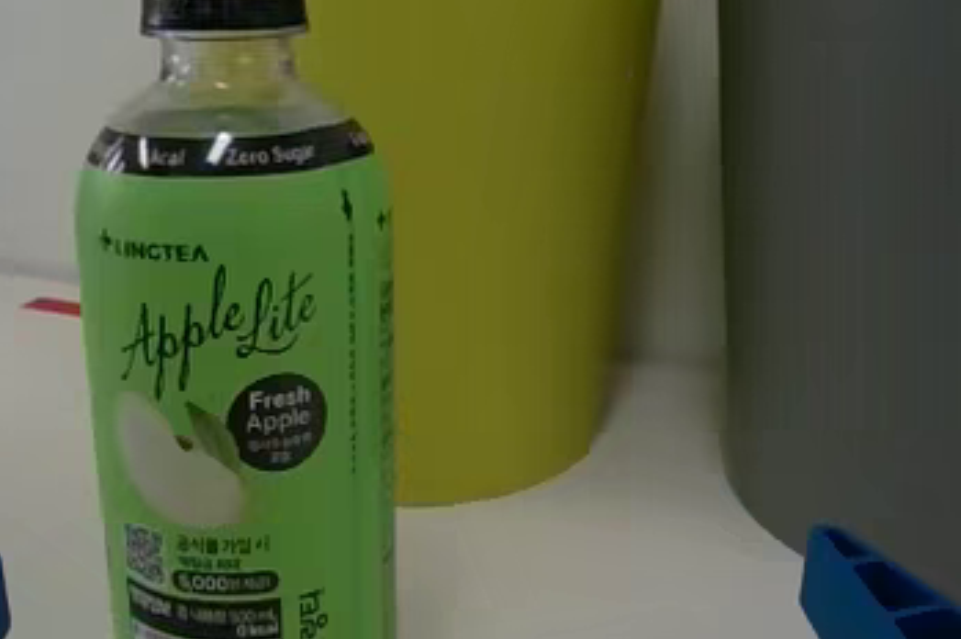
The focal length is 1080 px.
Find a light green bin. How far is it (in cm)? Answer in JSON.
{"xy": [483, 144], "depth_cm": 35.0}
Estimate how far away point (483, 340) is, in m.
0.380
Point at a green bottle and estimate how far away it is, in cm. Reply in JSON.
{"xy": [249, 417], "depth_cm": 19.9}
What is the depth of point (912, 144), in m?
0.295
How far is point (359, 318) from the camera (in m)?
0.207
